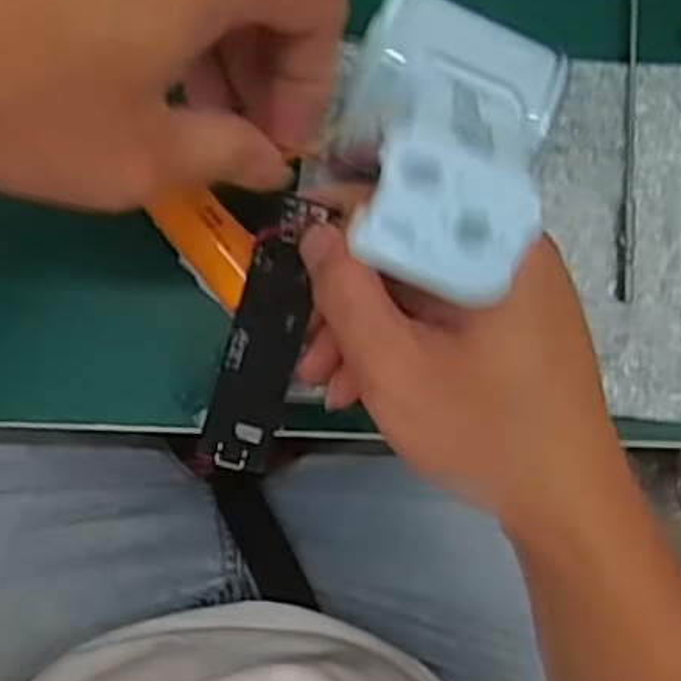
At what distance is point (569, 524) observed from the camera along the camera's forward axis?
9.50 inches

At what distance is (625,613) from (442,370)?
8.7 centimetres

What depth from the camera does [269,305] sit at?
290mm

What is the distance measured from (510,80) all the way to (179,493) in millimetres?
310

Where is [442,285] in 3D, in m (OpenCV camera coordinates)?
(0.020, -0.011, 0.178)

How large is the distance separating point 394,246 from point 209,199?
12.4 centimetres

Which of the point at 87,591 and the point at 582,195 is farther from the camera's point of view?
the point at 87,591

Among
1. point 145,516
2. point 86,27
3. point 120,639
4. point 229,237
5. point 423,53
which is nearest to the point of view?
point 86,27

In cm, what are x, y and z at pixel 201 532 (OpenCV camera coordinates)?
(-7.2, 10.0, 46.1)

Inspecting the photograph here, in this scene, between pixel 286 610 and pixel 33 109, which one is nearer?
pixel 33 109

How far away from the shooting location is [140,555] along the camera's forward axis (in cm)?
45.5

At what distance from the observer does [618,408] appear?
1.023 ft

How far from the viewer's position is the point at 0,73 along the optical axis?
0.16 metres

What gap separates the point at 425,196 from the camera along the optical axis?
0.17 m

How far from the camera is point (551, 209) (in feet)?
1.03

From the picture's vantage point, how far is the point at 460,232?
0.17 metres

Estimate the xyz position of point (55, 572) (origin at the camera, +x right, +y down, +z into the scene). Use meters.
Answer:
(-0.144, 0.117, 0.445)

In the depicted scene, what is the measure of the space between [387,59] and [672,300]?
0.14 m

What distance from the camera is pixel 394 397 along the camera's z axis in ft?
0.81

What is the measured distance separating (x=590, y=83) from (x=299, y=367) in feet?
0.47

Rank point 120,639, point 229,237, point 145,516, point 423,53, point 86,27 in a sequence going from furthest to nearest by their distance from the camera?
point 145,516, point 120,639, point 229,237, point 423,53, point 86,27

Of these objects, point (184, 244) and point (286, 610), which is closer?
point (184, 244)

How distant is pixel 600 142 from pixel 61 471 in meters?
0.32
